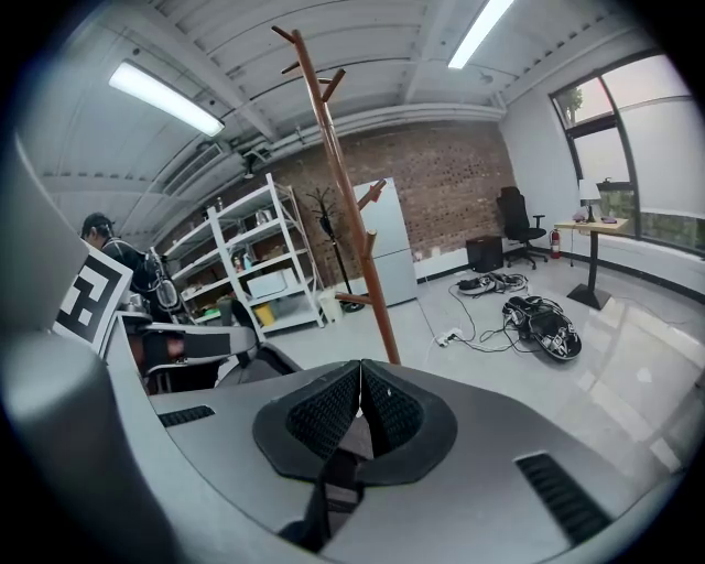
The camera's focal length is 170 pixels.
<question>What's nearer the camera in this picture, pixel x=373, y=151 or pixel x=486, y=344?</question>
<answer>pixel x=486, y=344</answer>
<question>Determine whether pixel x=315, y=315 is positioned at a distance of less than 13 ft from the camera. Yes or no?</question>
<answer>Yes</answer>
<question>Camera-to-pixel x=273, y=163 range? Report lengths in feet. No need to be exact.</question>
<answer>7</answer>
<question>At what distance from the camera does pixel x=347, y=258 appear? Report lengths in feet. No need to be exact.</question>
<answer>8</answer>
<question>What's the length of the vector from pixel x=429, y=196 to pixel x=240, y=204? Report lengths in feet. No need to be exact.</question>
<answer>8</answer>
<question>How far away does pixel x=429, y=196 sit from the point where this was shot? Report lengths in feet. No need to be exact.</question>
<answer>7</answer>
